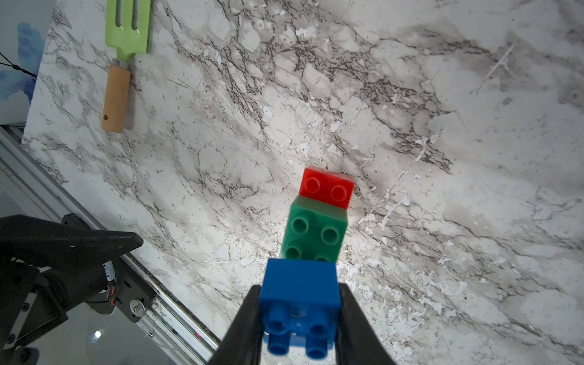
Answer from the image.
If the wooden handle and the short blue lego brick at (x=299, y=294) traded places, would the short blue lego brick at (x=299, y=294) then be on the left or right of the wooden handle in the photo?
Left.

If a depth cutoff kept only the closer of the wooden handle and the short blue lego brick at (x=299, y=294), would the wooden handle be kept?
No.

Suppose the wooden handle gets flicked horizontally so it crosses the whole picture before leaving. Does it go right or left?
Right.

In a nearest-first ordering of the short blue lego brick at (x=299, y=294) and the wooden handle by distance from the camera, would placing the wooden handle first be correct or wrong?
Wrong.

